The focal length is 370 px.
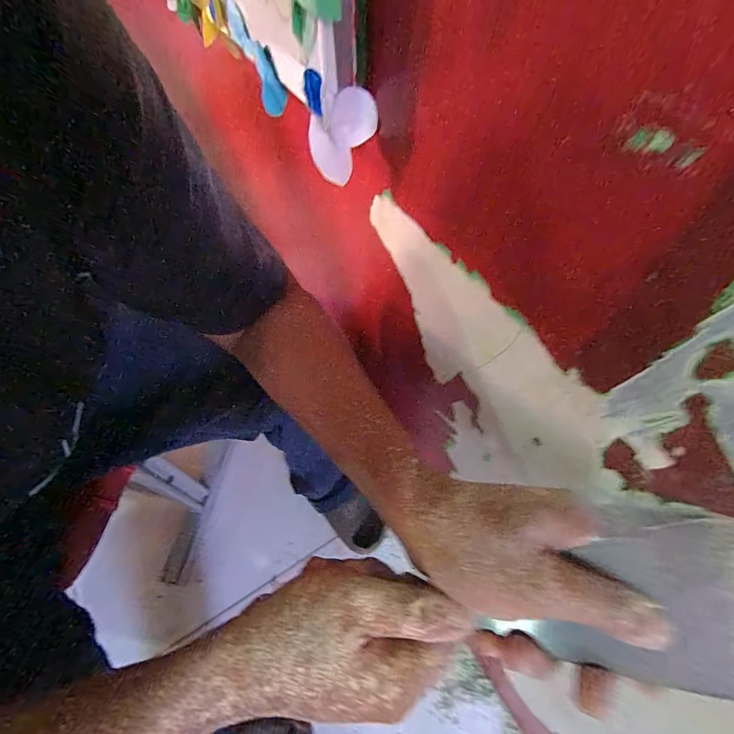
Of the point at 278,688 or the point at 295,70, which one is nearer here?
the point at 278,688

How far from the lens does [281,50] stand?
23.1 centimetres

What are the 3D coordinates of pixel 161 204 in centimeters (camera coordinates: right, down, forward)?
(-14.6, -11.6, 26.4)

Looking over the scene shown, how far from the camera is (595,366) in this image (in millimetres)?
171

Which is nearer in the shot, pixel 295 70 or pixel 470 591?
pixel 470 591

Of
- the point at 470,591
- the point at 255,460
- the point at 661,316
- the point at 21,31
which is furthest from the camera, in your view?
the point at 255,460

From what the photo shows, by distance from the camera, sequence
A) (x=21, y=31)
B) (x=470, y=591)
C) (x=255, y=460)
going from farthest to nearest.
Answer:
(x=255, y=460) > (x=21, y=31) > (x=470, y=591)

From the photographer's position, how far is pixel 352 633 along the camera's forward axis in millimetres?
167

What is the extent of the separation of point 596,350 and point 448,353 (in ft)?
0.406

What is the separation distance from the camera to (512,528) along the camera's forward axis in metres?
0.168

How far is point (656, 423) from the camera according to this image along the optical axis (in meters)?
0.158

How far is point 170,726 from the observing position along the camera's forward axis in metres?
0.159

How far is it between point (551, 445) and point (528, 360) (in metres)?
0.059

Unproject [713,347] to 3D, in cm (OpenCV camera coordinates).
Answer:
(11.8, -0.7, 12.6)

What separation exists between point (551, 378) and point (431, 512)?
95mm

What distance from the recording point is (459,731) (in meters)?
0.613

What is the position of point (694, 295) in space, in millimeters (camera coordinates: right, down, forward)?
(110, -24, 125)

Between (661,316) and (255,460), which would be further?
(255,460)

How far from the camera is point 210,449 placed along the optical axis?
0.795 metres

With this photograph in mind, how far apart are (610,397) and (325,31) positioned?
22.3 centimetres

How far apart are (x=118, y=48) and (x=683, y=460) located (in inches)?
12.70

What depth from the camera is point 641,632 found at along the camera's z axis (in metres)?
0.155

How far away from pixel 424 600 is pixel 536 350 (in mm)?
138
